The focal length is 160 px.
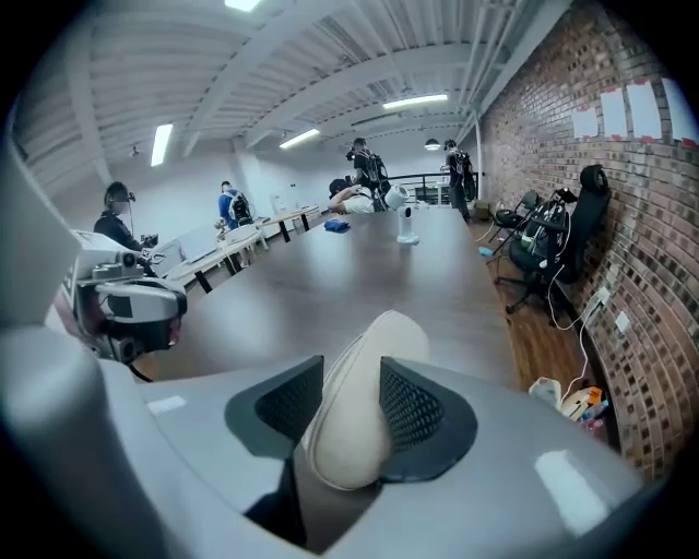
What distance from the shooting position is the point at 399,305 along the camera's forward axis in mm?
285

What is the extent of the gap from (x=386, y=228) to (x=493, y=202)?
3.385 meters

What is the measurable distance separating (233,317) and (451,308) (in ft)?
1.517

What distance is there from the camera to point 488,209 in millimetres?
2678

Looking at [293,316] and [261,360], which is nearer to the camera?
[261,360]

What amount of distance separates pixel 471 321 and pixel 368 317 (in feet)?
0.544

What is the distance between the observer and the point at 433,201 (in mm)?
3751

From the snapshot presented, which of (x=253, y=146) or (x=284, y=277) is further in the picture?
(x=253, y=146)

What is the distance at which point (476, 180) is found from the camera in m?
2.969

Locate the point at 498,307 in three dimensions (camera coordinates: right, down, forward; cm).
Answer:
(24.8, 5.1, 22.3)

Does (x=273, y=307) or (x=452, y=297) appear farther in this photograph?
(x=273, y=307)

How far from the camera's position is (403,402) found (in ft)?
0.234

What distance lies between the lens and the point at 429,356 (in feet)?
0.625

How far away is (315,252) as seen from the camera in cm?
58.5

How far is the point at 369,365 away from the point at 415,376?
11.7 cm

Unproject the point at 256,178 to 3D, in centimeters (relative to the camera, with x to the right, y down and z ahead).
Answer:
(-253.4, -261.0, 363.1)

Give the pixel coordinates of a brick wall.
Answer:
[568, 143]

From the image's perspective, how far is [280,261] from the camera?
58.2 cm
